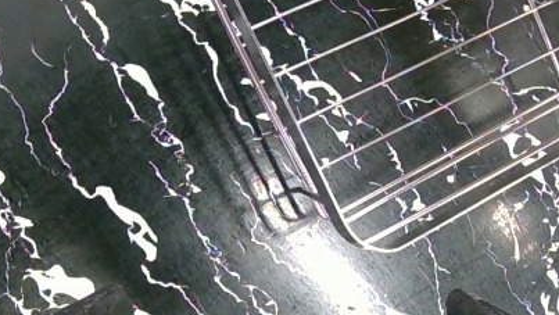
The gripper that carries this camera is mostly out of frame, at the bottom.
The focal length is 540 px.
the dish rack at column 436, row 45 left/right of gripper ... right
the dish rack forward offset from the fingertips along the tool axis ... 25 centimeters
